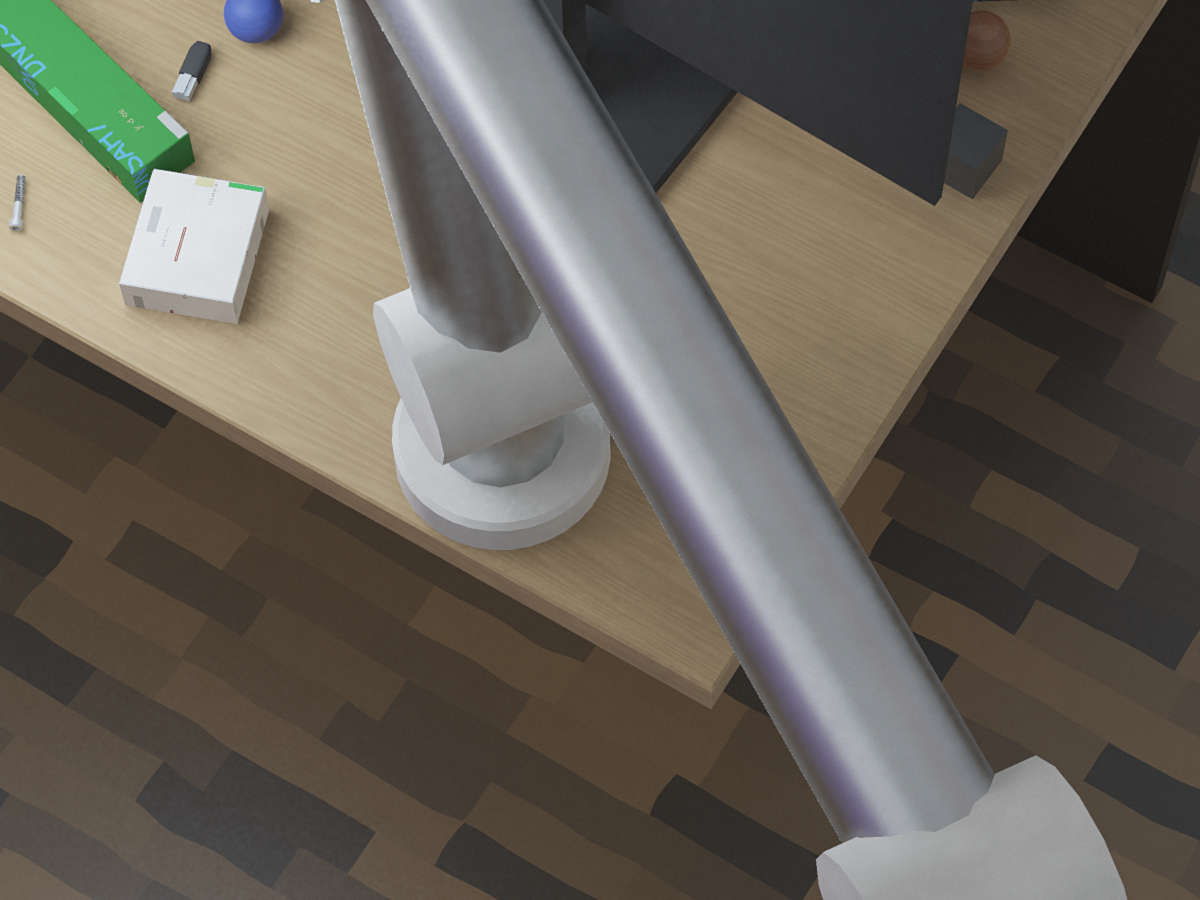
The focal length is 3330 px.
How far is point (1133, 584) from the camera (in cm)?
279.6
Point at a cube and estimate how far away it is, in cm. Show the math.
Position in the image: (973, 151)
Edge pixels: (967, 196), (982, 116)
Span in the image = sqrt((982 - 967)**2 + (196 - 116)**2) = 81 px
Real span ~ 5.3 cm
Distance = focal length * real span / span in the image = 3330 * 5.3 / 81 = 217.9 cm
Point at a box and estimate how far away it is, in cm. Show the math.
Position in the image: (194, 246)
Edge pixels: (175, 313), (212, 179)
Span in the image = sqrt((212 - 175)**2 + (313 - 179)**2) = 139 px
Real span ~ 9.2 cm
Distance = focal length * real span / span in the image = 3330 * 9.2 / 139 = 220.4 cm
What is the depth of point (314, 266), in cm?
216.0
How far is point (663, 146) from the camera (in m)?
2.187
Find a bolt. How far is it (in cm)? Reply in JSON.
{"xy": [18, 205], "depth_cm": 217.4}
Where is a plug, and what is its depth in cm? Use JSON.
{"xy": [192, 70], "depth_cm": 221.4}
